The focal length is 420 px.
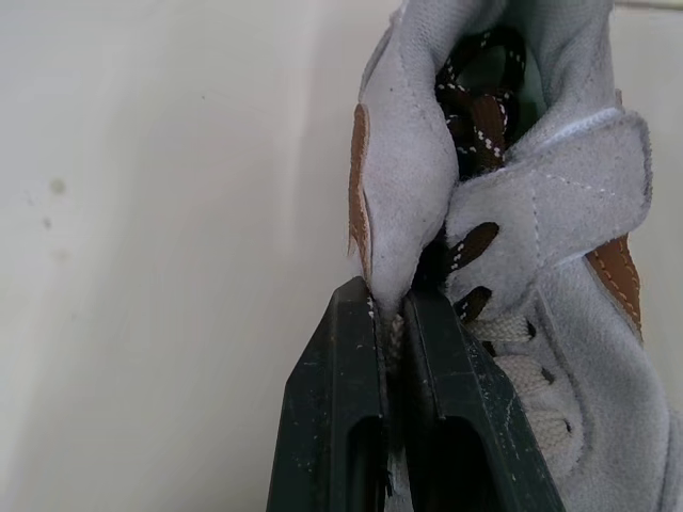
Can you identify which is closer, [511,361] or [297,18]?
[511,361]

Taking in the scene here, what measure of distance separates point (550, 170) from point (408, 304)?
37 millimetres

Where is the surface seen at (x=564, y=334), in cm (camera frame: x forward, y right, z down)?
(8.3, 4.4, 1.6)

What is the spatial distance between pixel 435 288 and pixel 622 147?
0.043 metres

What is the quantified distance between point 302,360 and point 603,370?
0.187 feet

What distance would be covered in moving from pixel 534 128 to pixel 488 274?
30 mm

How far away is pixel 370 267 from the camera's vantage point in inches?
3.18

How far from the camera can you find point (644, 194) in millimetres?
79

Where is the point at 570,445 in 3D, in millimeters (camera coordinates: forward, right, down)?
(78, 42, 36)

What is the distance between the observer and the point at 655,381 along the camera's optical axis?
0.252 feet

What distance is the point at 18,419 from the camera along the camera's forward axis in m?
0.114

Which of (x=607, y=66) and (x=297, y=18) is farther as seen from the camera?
(x=297, y=18)

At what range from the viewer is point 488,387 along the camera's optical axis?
0.063 m

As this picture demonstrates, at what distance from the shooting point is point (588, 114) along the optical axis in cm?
8.1

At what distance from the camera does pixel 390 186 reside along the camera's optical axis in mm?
81

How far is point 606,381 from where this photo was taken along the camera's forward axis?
79 millimetres

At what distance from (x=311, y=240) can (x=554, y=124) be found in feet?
0.219

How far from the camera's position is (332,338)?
0.230 ft

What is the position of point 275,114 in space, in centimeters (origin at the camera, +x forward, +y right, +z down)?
(13.4, -2.1, -4.4)

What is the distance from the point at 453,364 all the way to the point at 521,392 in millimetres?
26
